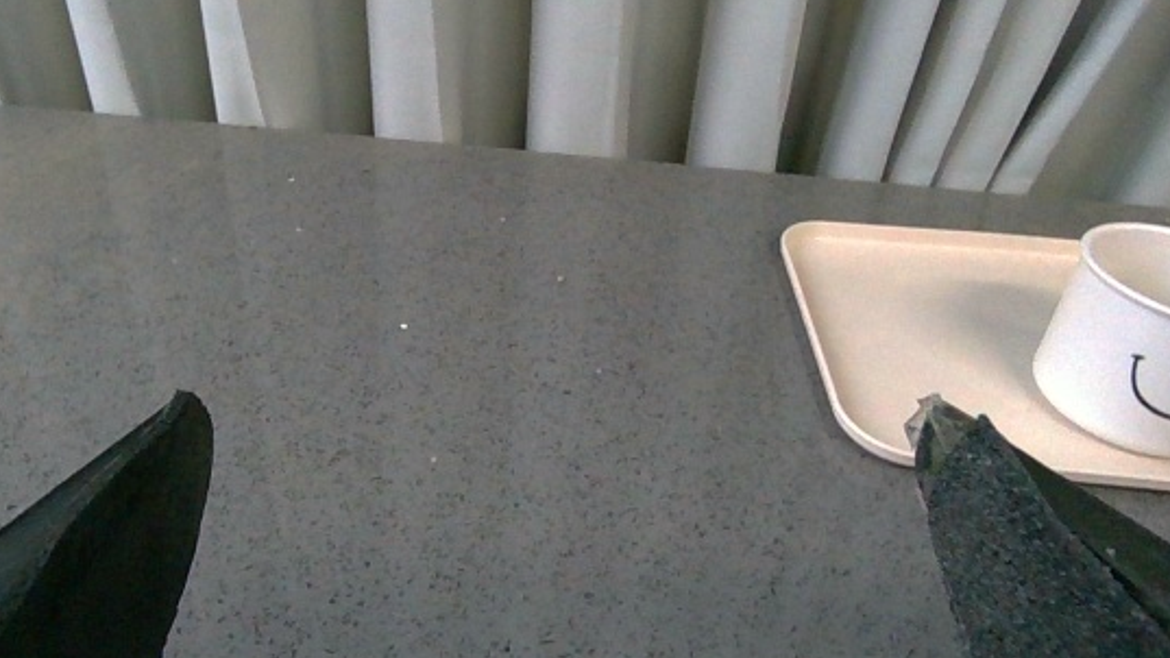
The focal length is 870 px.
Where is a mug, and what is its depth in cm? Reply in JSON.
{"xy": [1116, 332], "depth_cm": 39.7}
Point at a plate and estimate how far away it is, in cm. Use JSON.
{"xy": [905, 321], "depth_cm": 51.8}
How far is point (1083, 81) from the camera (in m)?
0.61
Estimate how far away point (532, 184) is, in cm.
65.9
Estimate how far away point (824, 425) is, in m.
0.44
